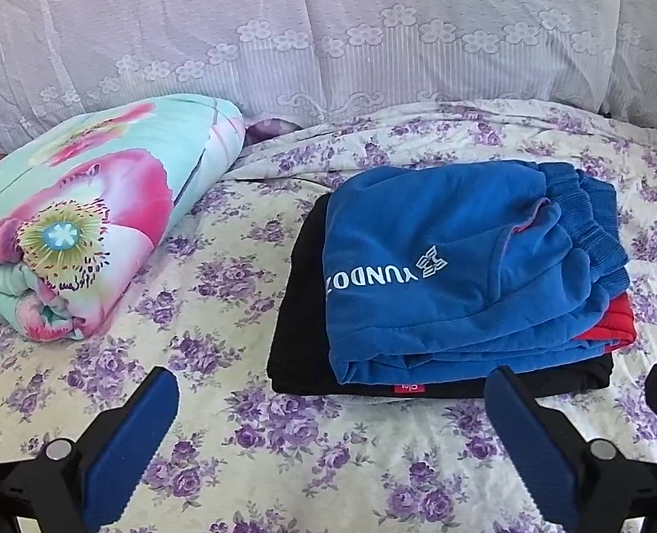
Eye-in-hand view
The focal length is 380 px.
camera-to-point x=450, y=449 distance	227 millimeters
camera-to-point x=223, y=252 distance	411 millimeters
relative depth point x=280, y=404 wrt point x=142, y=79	-266 millimeters
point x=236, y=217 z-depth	464 millimeters
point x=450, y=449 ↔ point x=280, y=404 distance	127 millimeters
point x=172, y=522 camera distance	183 millimeters
